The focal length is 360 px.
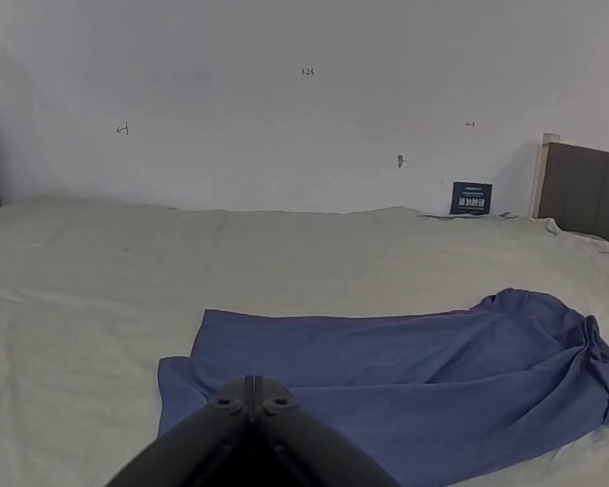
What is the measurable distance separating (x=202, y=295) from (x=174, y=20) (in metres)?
0.97

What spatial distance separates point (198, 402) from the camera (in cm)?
35.4

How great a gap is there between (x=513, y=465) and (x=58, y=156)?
1.51 m

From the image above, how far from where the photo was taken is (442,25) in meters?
1.07

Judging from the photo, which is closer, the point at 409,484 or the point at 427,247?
the point at 409,484

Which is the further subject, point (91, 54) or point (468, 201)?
point (468, 201)

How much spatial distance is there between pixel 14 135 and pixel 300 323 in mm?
1360

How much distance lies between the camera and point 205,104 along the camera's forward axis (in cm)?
110.8

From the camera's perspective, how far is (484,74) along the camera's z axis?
3.745 feet

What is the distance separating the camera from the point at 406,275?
71.3cm

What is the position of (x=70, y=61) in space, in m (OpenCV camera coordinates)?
(-0.828, -0.658, 1.000)

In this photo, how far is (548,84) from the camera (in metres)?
1.16

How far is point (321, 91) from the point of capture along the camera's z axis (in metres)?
1.13

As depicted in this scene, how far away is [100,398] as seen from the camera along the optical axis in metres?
0.33

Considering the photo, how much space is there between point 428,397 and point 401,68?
3.553 feet

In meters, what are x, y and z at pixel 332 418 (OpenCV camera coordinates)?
(0.034, 0.183, 0.352)

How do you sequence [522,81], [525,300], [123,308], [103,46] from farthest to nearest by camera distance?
[522,81] → [103,46] → [525,300] → [123,308]

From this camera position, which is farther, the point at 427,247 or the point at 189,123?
the point at 189,123

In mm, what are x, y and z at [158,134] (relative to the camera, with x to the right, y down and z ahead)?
(-495, -375, 1126)

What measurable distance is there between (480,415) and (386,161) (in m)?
0.99

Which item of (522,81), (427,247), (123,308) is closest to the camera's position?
(123,308)

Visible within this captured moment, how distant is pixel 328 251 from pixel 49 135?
1.12m

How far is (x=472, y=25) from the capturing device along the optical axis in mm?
1078
